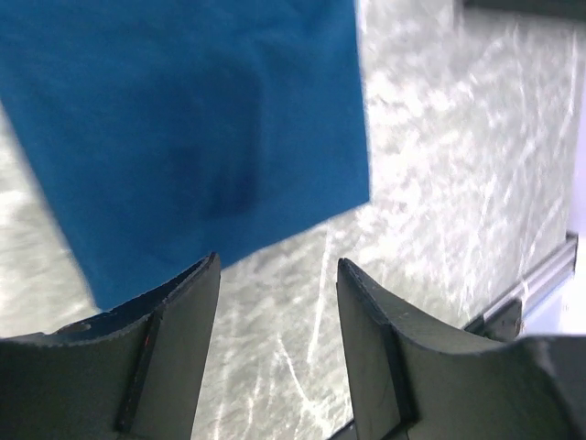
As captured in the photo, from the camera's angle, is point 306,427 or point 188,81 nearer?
point 188,81

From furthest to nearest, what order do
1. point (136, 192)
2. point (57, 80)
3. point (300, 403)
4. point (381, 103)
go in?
1. point (300, 403)
2. point (381, 103)
3. point (136, 192)
4. point (57, 80)

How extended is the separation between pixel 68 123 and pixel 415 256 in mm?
312

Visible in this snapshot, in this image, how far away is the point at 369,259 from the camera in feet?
1.069

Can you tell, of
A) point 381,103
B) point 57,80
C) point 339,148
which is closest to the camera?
point 57,80

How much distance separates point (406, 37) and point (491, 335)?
0.399 m

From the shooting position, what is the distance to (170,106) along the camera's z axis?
195 mm

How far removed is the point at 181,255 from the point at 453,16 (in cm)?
30.6

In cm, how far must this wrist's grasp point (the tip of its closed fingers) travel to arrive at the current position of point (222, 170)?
9.2

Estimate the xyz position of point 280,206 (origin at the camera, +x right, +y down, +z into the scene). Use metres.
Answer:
(-0.008, -0.011, 0.246)

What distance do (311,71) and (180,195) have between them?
0.388 feet

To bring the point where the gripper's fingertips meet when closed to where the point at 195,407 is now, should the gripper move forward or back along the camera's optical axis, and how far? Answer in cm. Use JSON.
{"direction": "back", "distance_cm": 3.1}

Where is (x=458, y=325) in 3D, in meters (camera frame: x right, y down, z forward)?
(0.208, 0.129, 0.445)

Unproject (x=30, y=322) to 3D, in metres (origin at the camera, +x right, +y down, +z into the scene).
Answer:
(-0.140, 0.054, 0.190)

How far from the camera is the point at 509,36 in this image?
0.364m

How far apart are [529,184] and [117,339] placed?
53.0 cm

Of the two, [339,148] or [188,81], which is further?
[339,148]

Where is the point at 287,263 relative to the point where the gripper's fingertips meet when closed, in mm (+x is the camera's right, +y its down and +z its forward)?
(3, 14, 126)

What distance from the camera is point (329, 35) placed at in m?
0.238

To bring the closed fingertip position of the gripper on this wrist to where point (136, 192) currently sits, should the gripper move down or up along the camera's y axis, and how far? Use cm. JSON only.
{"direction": "up", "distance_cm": 3.4}

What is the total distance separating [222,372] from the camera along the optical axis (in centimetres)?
26.6

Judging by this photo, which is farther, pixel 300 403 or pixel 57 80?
pixel 300 403

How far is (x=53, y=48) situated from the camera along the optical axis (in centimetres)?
16.4

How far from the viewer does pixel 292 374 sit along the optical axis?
0.306 m

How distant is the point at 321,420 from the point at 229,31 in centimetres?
33.7

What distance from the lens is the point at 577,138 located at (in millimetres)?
512

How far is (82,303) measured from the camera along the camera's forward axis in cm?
20.2
